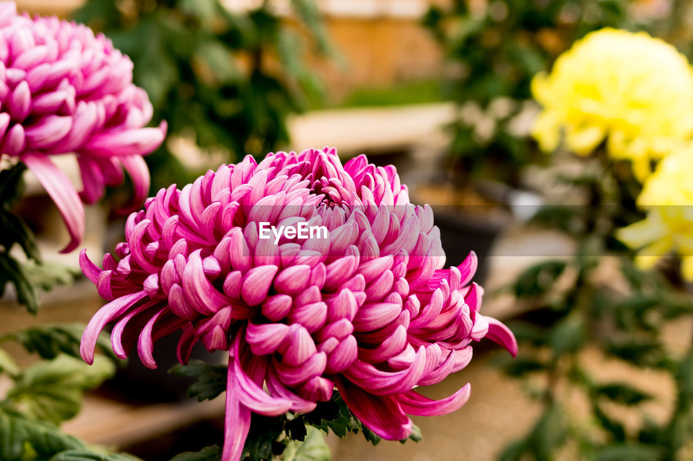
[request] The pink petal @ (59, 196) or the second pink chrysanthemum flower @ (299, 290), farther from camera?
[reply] the pink petal
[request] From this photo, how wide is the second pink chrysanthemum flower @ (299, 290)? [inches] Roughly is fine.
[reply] roughly 5 in
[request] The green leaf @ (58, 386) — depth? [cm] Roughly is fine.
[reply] roughly 44 cm
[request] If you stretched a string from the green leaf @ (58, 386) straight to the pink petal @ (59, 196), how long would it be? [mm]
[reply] roughly 126 mm
